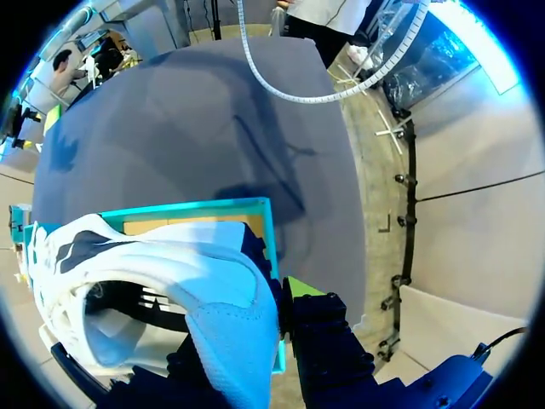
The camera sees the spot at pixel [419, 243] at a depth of 105.3 cm.
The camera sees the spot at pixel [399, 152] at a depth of 129.3 cm.
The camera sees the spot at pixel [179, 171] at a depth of 37.4 cm.
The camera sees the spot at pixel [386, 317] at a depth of 115.7 cm.
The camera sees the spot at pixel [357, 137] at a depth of 126.7 cm.
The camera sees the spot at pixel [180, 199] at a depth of 36.8 cm.
